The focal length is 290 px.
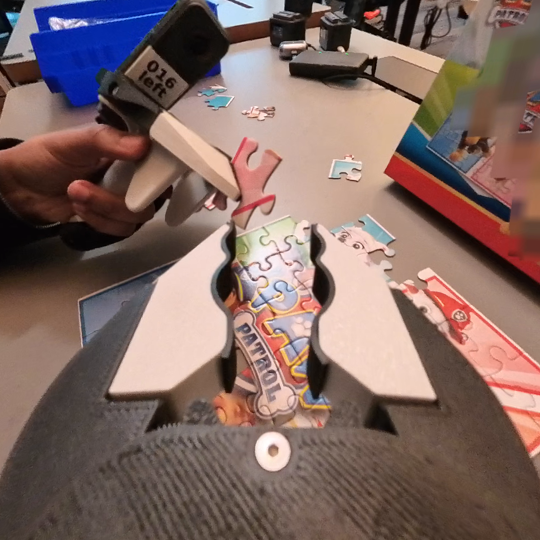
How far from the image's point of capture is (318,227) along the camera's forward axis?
12.6cm

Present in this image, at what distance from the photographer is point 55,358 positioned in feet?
0.693

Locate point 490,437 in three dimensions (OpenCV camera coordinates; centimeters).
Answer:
(4.3, 3.2, 5.7)

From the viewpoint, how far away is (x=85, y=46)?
0.417 metres

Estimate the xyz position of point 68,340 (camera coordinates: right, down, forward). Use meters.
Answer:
(-0.146, 0.050, 0.219)

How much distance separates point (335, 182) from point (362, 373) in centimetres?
27.8

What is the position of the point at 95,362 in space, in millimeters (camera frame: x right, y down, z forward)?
(-41, 21, 72)

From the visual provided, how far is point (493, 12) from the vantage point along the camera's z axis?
0.194 m

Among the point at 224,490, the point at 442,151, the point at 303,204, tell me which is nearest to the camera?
the point at 224,490

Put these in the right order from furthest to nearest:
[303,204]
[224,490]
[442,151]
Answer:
1. [303,204]
2. [442,151]
3. [224,490]

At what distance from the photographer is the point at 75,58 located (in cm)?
42.2

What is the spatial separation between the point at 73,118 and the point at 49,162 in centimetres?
34.2

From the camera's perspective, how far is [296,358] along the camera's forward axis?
199 mm

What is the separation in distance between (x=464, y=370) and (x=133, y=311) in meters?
0.087

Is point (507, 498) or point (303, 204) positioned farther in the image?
point (303, 204)

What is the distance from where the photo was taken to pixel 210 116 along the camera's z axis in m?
0.426

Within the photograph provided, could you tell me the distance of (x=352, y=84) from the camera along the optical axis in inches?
18.51

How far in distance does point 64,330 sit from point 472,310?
302 mm

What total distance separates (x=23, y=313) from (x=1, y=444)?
3.73 inches

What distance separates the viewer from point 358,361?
0.232ft

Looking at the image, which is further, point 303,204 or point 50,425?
point 303,204

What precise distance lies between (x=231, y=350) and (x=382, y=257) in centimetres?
20.5
